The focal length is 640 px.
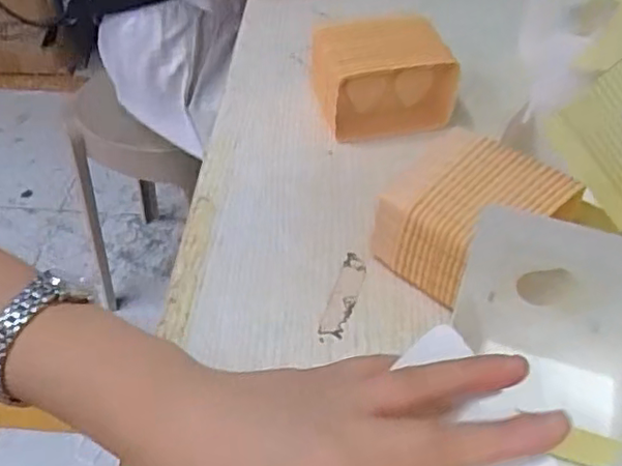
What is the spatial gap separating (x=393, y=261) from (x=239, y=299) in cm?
10.3

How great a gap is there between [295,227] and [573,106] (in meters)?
0.202

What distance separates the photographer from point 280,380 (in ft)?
0.925

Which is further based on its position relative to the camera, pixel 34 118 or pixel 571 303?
pixel 34 118

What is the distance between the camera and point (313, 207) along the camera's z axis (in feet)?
1.576

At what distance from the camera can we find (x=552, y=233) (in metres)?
0.324

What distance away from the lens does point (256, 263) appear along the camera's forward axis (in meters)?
0.440

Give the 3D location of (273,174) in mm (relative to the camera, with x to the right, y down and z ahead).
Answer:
(-29, -46, 502)

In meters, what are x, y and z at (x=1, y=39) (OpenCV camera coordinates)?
(-0.899, -0.561, 1.847)

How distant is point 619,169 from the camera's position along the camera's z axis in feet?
1.315

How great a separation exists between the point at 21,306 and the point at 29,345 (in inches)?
0.73

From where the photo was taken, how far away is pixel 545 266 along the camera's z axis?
337 millimetres

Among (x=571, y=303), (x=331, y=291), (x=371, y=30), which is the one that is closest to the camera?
(x=571, y=303)

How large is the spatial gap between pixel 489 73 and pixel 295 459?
1.401ft

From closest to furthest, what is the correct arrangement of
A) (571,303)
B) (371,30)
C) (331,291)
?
(571,303)
(331,291)
(371,30)

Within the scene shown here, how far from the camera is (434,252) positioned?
383mm

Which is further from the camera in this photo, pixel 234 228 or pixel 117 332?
pixel 234 228

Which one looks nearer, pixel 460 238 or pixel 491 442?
pixel 491 442

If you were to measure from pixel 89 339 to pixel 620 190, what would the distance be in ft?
1.076

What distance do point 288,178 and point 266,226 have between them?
2.07 inches

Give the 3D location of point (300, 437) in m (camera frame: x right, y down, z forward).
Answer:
(-0.004, 0.081, 0.252)

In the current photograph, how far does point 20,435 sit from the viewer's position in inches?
44.92

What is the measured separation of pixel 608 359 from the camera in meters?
0.362
